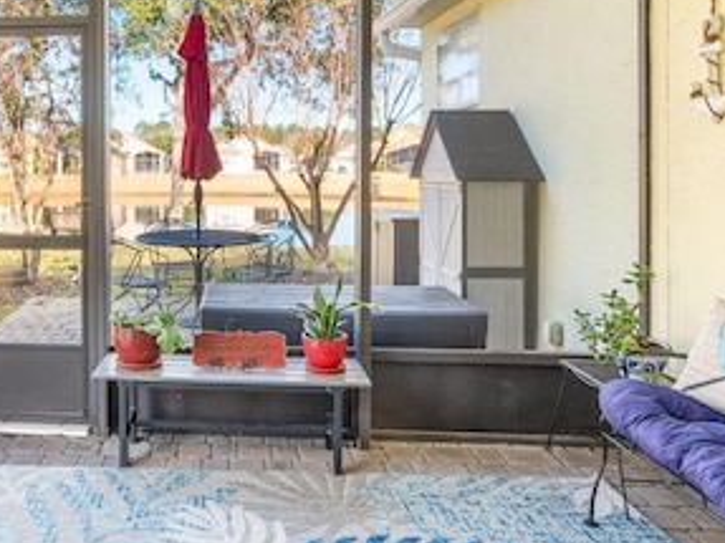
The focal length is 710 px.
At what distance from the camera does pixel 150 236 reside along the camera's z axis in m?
3.98

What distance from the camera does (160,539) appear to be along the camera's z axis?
292 centimetres

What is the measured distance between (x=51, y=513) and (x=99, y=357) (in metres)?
1.13

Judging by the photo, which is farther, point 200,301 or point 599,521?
point 200,301

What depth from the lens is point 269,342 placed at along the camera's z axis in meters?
3.81

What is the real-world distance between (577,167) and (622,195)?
270 mm

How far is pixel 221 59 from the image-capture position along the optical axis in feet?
12.8

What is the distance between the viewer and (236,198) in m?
4.04

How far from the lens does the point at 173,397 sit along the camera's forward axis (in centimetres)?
402

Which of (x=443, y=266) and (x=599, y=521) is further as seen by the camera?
(x=443, y=266)

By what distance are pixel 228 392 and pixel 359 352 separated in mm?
778

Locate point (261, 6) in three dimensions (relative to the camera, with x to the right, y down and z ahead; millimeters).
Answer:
(-574, -1527, 3904)

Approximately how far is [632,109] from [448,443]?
82.5 inches

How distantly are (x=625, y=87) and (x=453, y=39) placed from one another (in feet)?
3.10

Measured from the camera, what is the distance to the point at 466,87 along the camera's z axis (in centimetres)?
432

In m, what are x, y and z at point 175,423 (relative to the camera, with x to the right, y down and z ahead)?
(-1.02, 0.82, 3.82)

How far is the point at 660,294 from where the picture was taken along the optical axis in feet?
14.2

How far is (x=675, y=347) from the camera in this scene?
13.9 feet

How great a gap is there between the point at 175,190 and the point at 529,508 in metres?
2.34

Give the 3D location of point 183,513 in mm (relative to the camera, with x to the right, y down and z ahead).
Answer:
(-802, 1055, 3151)

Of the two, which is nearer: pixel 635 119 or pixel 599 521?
pixel 599 521
